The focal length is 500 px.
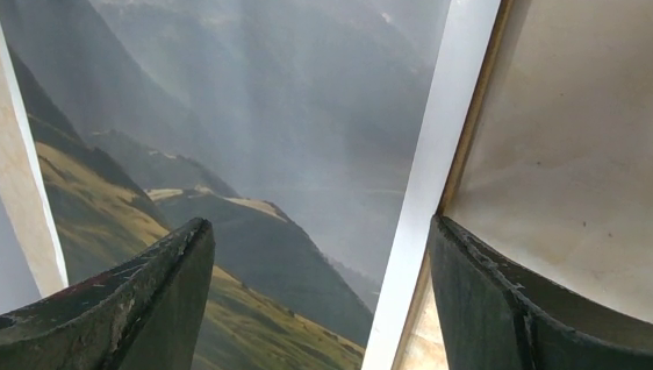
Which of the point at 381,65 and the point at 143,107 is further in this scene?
the point at 143,107

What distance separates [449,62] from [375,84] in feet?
0.081

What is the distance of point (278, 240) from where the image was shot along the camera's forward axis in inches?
8.38

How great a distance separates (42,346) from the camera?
62 millimetres

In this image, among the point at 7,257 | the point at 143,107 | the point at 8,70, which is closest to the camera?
the point at 143,107

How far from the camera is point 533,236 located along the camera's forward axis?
0.447ft

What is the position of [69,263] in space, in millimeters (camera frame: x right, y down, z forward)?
(-213, 64, 421)

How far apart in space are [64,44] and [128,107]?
0.058 meters

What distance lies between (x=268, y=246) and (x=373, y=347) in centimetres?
6.0

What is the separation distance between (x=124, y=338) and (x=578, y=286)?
112 millimetres

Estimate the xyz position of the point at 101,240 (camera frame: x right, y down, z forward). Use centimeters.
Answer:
(-15.5, 3.8, 35.0)

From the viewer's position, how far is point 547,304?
8.4 cm

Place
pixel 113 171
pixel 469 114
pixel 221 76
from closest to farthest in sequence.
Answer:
pixel 469 114
pixel 221 76
pixel 113 171

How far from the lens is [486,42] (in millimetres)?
120

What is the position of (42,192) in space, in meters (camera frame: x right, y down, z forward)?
(-0.220, 0.005, 0.390)

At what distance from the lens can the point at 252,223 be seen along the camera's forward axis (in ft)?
0.721

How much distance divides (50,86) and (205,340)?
0.177m

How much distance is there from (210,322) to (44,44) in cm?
18.2

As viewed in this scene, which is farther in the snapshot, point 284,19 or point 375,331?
point 375,331

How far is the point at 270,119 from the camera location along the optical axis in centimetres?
18.3

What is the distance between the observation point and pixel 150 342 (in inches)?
3.85

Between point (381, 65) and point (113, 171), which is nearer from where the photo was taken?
point (381, 65)

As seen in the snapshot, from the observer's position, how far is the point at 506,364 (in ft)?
0.284
